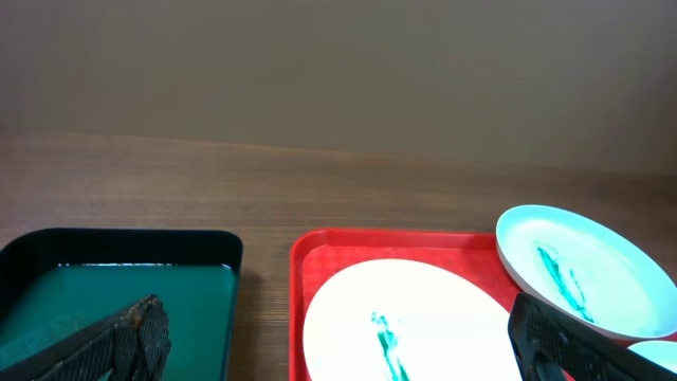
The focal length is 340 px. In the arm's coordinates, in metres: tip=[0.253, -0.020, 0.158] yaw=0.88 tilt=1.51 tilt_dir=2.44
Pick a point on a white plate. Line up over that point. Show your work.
White plate: pixel (403, 324)
Spot straight below the gripper: below the image
Gap right in the image ≈ 0.079 m
Gap up in the image ≈ 0.138 m
Image right, in the arm's axes = (cos(yaw), sin(yaw)) = (cos(0.88), sin(0.88)) = (0.637, 0.771)
Image up, in the arm's axes = (-sin(yaw), cos(yaw)) = (-0.771, 0.637)
Move = gap right × image right + gap up × image up = 0.079 × (0.637, 0.771) + 0.138 × (-0.771, 0.637) = (-0.056, 0.149) m
New position = tip + move = (0.253, -0.020) + (-0.056, 0.149) = (0.197, 0.129) m
Length of the move = √((-0.056)² + 0.149²) = 0.159 m
Lined up before moving (within 0.02 m)? 0.159 ≥ 0.02, so no
